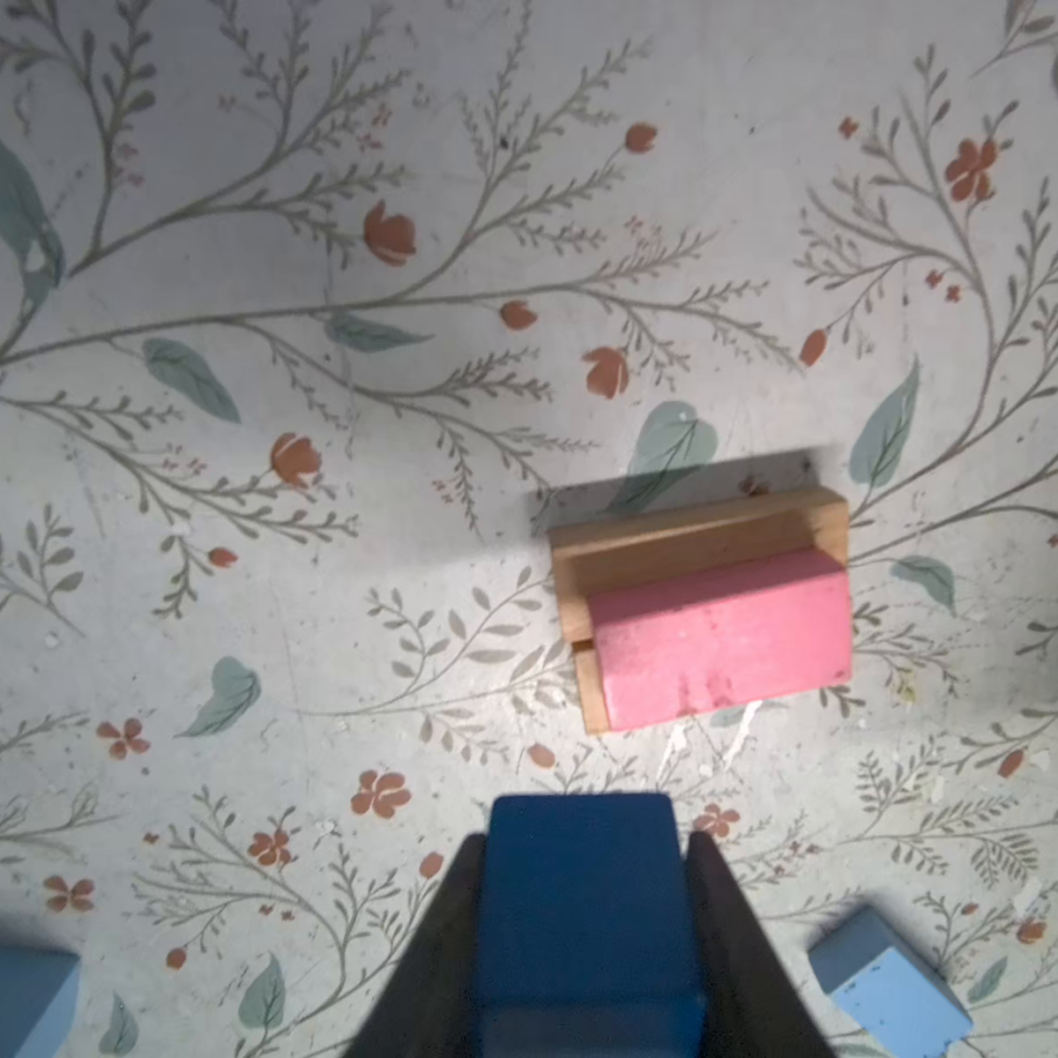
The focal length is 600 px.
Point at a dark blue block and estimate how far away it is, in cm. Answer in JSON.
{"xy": [586, 982], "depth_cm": 7.1}
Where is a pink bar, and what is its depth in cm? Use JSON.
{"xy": [739, 633], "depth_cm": 13.8}
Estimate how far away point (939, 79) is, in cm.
13.4
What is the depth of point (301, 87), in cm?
12.1
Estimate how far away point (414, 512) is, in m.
0.150
